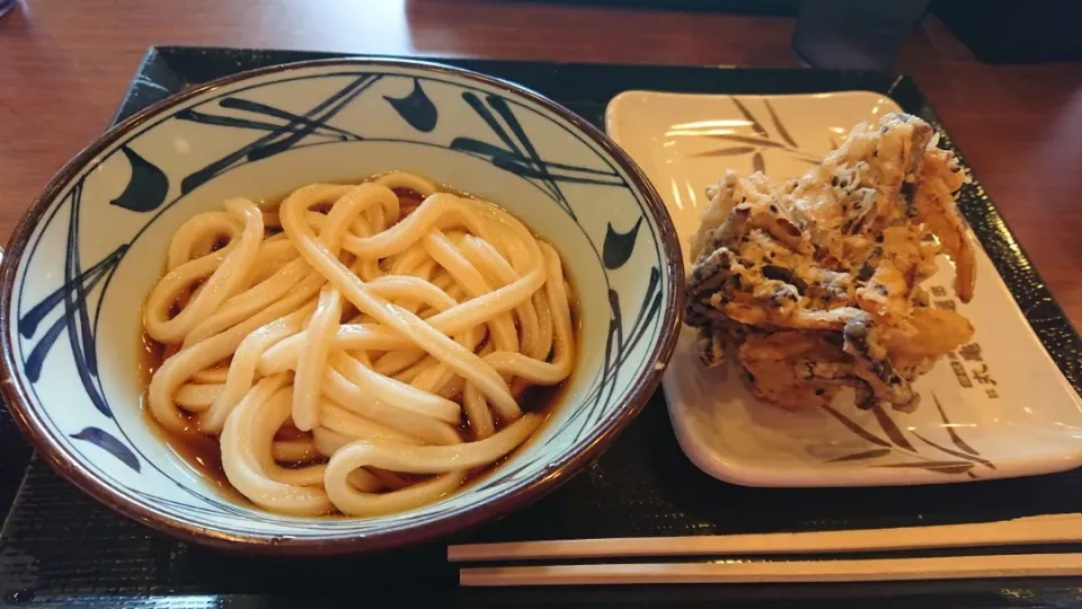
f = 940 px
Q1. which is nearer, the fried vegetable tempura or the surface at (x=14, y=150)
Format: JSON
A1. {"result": "fried vegetable tempura"}

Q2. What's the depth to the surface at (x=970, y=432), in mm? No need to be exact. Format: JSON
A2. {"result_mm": 327}

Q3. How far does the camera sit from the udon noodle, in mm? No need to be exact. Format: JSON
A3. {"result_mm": 298}

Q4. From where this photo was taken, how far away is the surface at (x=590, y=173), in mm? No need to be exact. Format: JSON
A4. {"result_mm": 320}

